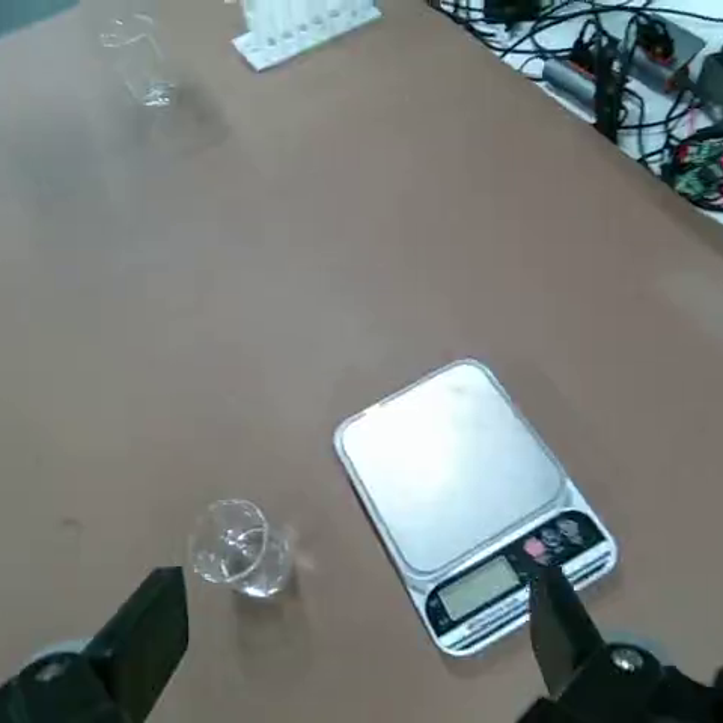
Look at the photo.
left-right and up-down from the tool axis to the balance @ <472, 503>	6.5 centimeters right / 8.1 centimeters down.
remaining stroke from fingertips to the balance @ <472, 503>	27.1 centimeters.
